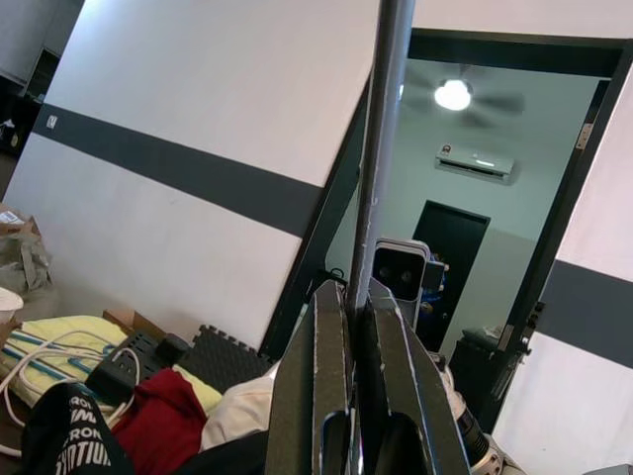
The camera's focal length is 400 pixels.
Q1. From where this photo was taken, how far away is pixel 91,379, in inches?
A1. Roughly 23.2 inches.

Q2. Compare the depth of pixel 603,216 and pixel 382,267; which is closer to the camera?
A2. Should be pixel 382,267.

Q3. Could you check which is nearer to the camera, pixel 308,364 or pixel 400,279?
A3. Pixel 308,364, I think.

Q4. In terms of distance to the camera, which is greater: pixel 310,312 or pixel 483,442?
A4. Pixel 483,442 is farther.

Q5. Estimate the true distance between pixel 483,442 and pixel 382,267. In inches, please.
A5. Around 7.8 inches.

